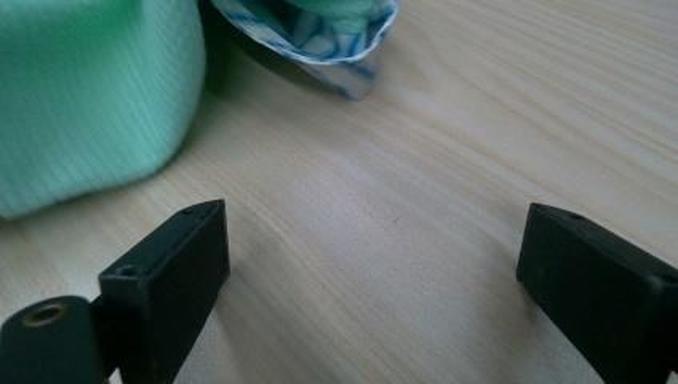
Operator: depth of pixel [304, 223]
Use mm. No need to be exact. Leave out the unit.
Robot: 109
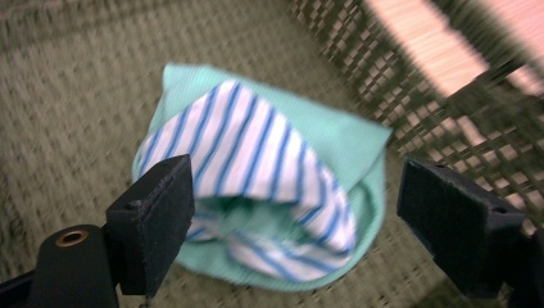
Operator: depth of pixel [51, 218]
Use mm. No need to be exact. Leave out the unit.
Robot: 179
